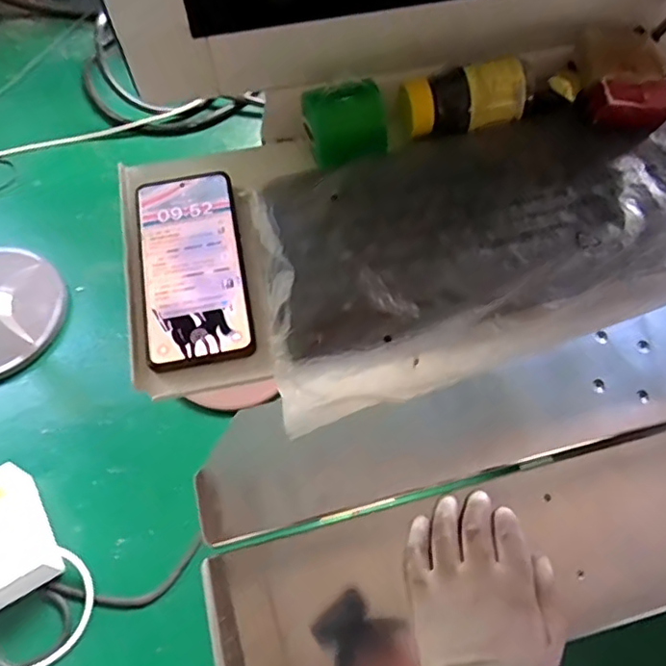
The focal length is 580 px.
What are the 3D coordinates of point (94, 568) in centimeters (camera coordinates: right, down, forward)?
(-58.1, 57.4, 141.2)

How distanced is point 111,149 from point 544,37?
1.90 meters

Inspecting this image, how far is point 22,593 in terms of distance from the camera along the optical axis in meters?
1.33

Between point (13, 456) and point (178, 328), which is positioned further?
point (13, 456)

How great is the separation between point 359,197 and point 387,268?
67 mm

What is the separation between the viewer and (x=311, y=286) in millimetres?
407

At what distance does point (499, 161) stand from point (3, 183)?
81.73 inches

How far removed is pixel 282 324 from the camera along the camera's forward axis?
0.40 m

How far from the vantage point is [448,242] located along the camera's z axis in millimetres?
425

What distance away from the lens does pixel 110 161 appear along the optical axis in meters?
2.05

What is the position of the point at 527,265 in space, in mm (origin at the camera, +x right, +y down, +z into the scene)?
(141, -49, 420)

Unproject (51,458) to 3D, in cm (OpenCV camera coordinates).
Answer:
(-75.6, 33.7, 155.2)

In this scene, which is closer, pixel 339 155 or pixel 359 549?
pixel 339 155

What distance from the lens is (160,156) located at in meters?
2.06

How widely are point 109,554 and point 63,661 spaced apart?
0.24 metres

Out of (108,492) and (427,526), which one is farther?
(108,492)

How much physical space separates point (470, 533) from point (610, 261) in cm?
23.4

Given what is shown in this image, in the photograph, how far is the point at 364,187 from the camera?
17.76 inches

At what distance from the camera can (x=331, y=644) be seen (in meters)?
1.00

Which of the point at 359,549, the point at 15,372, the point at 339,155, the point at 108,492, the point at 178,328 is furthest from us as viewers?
the point at 15,372

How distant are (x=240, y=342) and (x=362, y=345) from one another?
8.7 cm

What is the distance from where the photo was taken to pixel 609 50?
479mm

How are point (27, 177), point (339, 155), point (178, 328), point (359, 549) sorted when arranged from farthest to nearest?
point (27, 177), point (359, 549), point (339, 155), point (178, 328)
